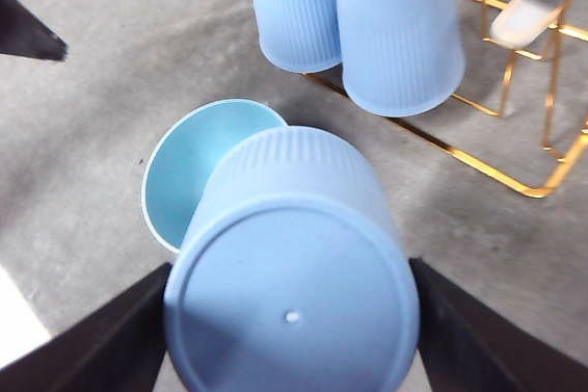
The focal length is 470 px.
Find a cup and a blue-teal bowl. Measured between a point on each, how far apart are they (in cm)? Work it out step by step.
Cup: pixel (293, 282), depth ≈ 9.8 cm
Blue-teal bowl: pixel (193, 173), depth ≈ 36.9 cm
Offset across the image ≈ 7.9 cm
Depth offset = 36.9 − 9.8 = 27.1 cm
Total distance = √(offset across the image² + depth offset²) = √(7.9² + 27.1²) = 28.2 cm
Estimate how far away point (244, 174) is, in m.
0.113
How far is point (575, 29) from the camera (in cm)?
33.9
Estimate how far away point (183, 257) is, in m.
0.098
